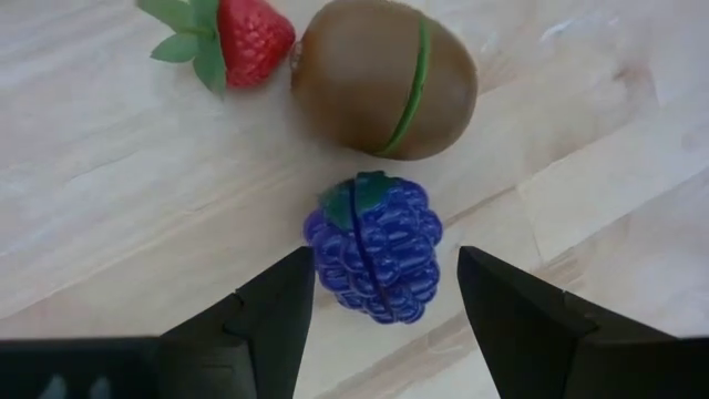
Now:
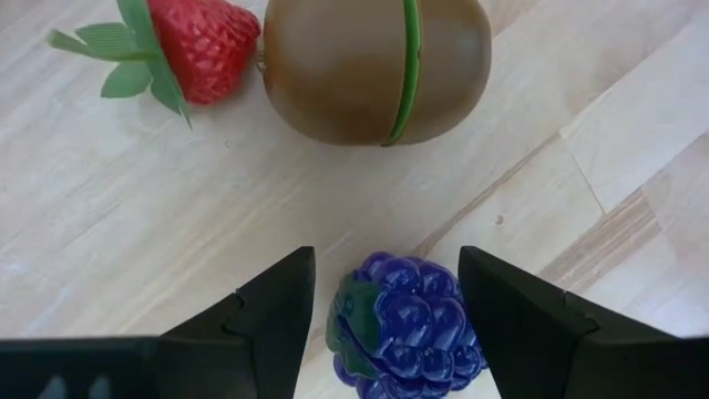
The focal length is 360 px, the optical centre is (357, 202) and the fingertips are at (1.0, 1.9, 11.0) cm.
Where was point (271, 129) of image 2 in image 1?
[282, 123]
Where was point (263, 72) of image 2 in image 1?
[293, 71]
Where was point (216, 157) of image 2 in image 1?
[228, 135]
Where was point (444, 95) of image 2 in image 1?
[433, 126]
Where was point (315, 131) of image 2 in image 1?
[325, 128]
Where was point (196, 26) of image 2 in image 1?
[251, 21]
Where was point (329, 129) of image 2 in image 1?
[338, 128]
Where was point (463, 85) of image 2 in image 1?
[449, 123]
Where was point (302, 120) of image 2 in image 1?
[317, 117]
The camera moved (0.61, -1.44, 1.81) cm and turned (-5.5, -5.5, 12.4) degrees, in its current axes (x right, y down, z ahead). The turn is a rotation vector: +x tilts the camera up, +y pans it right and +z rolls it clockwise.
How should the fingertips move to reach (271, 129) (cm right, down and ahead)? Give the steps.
In image 1: (282, 123)
Lens distortion: small
With the camera's turn undone = (282, 123) rotated by (5.5, 5.5, -12.4) degrees = (297, 102)
Shift in y = 102 - 129 = -27 px
Pixels from centre = 102 - 202 = -100 px
Depth = (focal length × move down - pixels from centre × move ahead) / shift = (360 × (-1.44) - (-100) × 1.81) / (-27) = (-518.4 - (-181)) / (-27) = -337.4 / (-27) = 12.5 cm
Right of the camera = (x - centre x) × depth / focal length = (271 - 357) × 12.5 / 360 = -3.0 cm
Down from the camera = (y - centre y) × depth / focal length = (129 - 202) × 12.5 / 360 = -2.5 cm
Offset = (right, down, depth) - fingertips = (-3.0, -2.5, 12.5) - (1.0, 1.9, 11.0) = (-4.0, -4.4, 1.5) cm
Between the fingers? no
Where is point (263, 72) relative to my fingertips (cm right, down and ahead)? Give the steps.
In image 1: (293, 71)
Lens distortion: small
With the camera's turn undone = (293, 71) rotated by (5.5, 5.5, -12.4) degrees = (295, 47)
Shift in x = 295 - 263 = 32 px
Pixels from centre = 295 - 357 = -62 px
Depth = (focal length × move right - pixels from centre × move ahead) / shift = (360 × 0.61 - (-62) × 1.81) / 32 = (219.6 - (-112.22)) / 32 = 331.82 / 32 = 10.4 cm
Right of the camera = (x - centre x) × depth / focal length = (263 - 357) × 10.4 / 360 = -2.7 cm
Down from the camera = (y - centre y) × depth / focal length = (72 - 202) × 10.4 / 360 = -3.8 cm
Offset = (right, down, depth) - fingertips = (-2.7, -3.8, 10.4) - (1.0, 1.9, 11.0) = (-3.7, -5.7, -0.6) cm
Between the fingers? no
